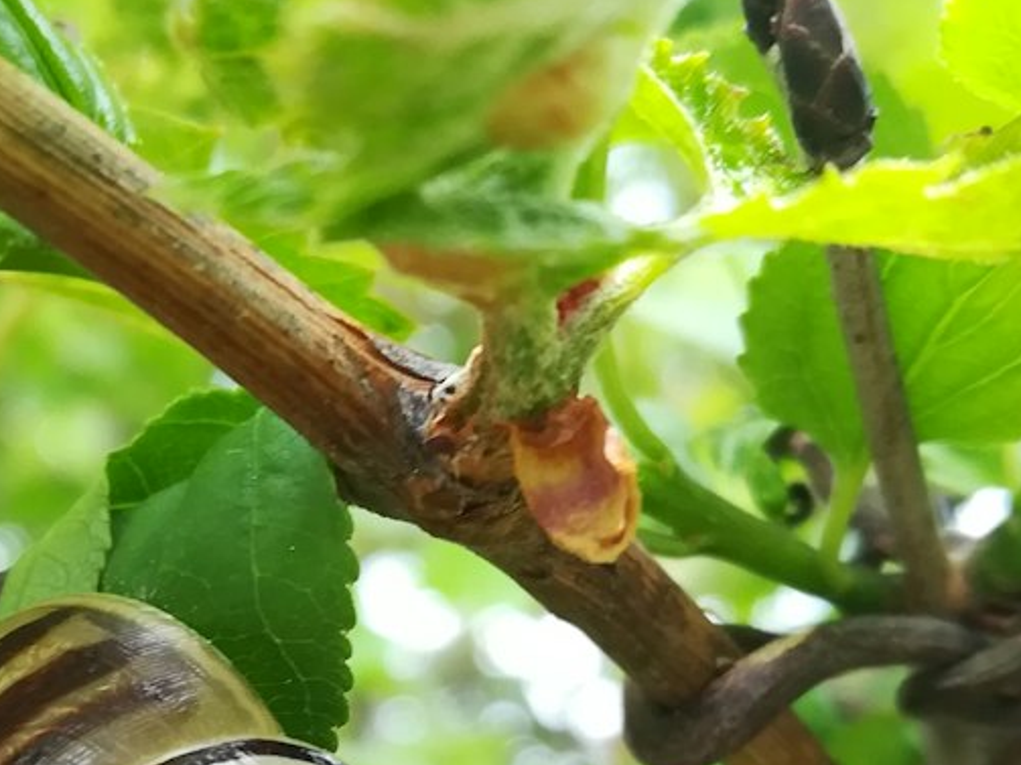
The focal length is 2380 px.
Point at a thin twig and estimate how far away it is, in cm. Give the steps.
Position in the image: (892, 429)
Edges: (839, 242), (936, 609)
Apparent size = √((936 - 839)² + (609 - 242)²) = 380 px
Physical size ≈ 1.3 cm
Distance = focal length × physical size / apparent size = 2380 × 1.3 / 380 = 8.1 cm
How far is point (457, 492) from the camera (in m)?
0.067
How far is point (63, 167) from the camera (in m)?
0.065
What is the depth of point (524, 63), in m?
0.055
